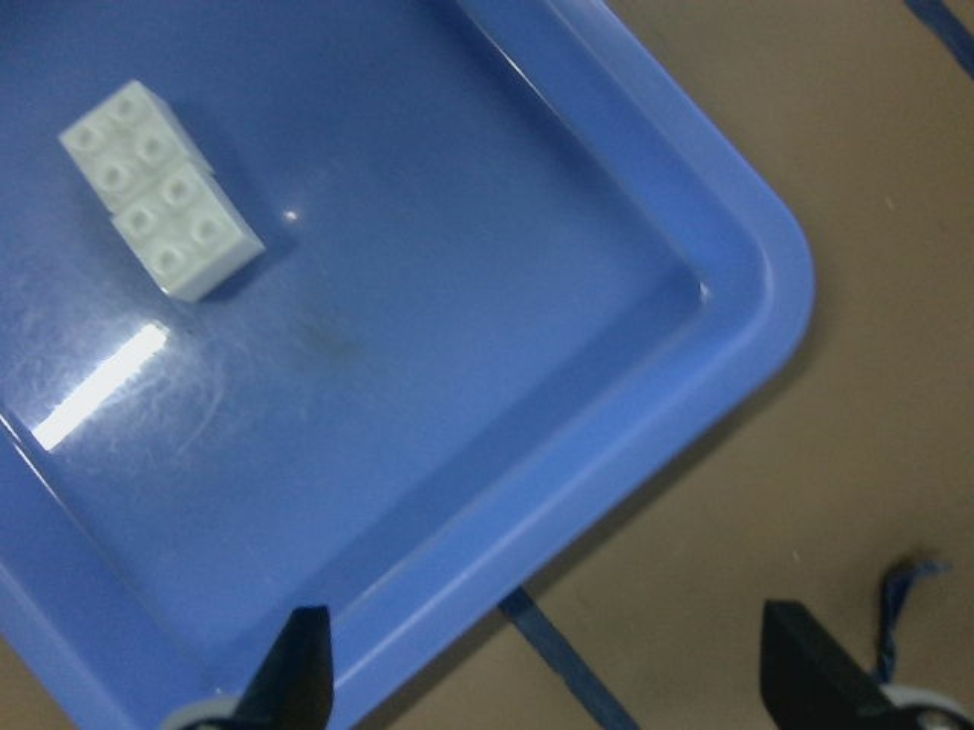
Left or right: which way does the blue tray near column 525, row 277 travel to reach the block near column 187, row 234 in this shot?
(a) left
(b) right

(a)

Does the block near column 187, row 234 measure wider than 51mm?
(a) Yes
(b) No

(b)

